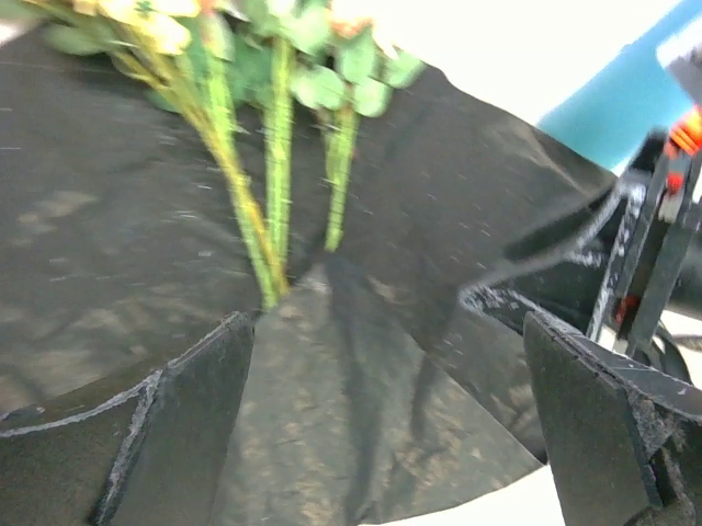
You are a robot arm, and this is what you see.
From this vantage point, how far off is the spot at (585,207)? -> Roughly 28.5 cm.
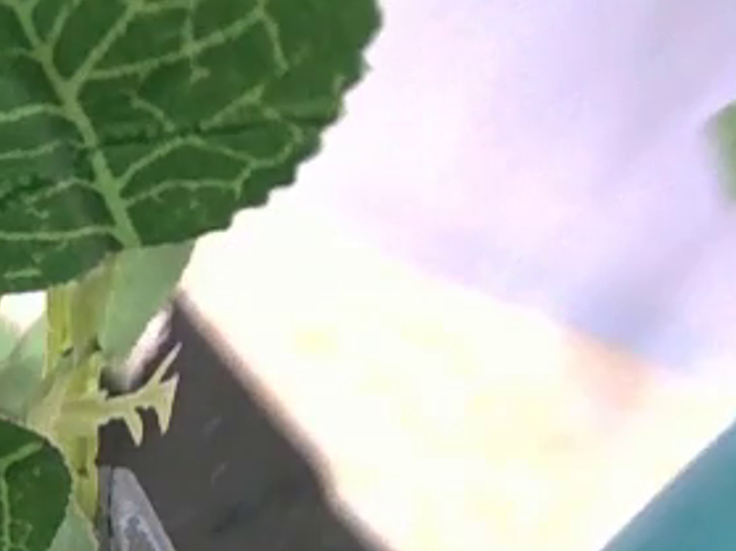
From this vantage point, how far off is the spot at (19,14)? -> Roughly 6.5 cm.
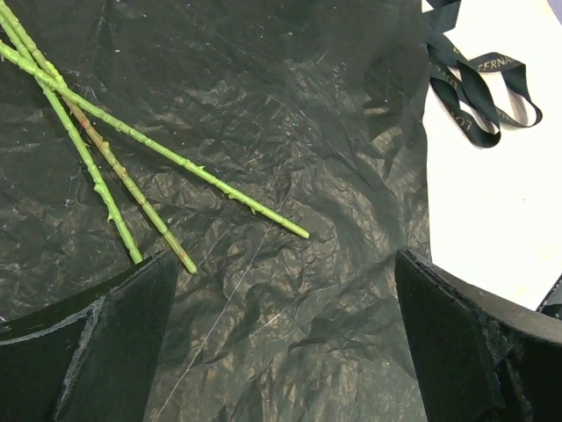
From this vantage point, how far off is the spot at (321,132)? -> Roughly 29.7 cm.
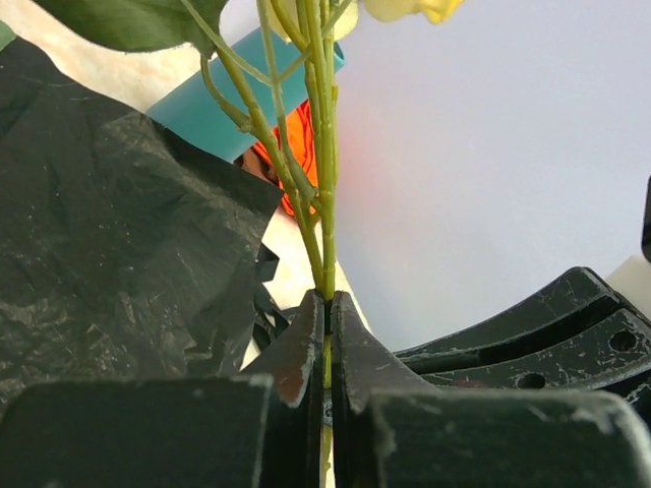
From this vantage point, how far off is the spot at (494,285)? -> Roughly 73.8 cm.
